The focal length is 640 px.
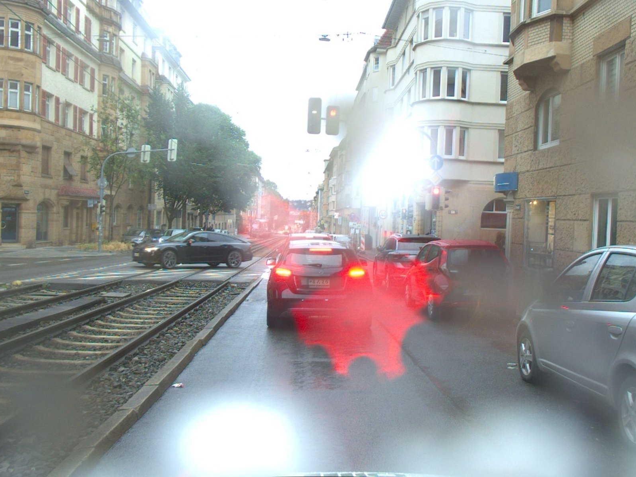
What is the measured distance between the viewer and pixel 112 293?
15.6m

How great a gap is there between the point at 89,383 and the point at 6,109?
34047 millimetres

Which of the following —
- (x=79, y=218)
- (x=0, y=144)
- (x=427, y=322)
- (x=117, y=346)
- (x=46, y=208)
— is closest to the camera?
(x=117, y=346)

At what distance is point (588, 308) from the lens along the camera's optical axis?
221 inches

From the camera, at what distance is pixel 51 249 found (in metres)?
39.0

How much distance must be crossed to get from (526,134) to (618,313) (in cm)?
1608

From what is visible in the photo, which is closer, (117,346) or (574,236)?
(117,346)

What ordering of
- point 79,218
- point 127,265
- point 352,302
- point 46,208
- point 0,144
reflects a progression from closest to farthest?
point 352,302 → point 127,265 → point 0,144 → point 46,208 → point 79,218

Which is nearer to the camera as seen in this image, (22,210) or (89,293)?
(89,293)

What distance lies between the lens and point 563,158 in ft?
56.5

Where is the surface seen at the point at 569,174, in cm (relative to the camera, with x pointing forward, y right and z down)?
(1688, 662, -160)

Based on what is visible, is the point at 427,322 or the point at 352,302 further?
the point at 427,322

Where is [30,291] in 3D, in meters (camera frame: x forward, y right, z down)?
(15.79, -7.04, 1.24)

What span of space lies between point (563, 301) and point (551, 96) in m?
14.0

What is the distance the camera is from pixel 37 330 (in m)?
10.1

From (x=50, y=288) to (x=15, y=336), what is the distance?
7685 mm

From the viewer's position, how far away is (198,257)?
25.2 m

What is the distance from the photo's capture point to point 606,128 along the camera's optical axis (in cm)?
1520

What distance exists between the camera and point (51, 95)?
41.2 meters

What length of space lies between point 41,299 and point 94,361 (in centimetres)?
765

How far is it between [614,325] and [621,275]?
60cm

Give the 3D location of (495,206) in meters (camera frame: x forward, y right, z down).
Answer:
(42.02, 11.64, -1.99)

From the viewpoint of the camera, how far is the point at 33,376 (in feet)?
24.2
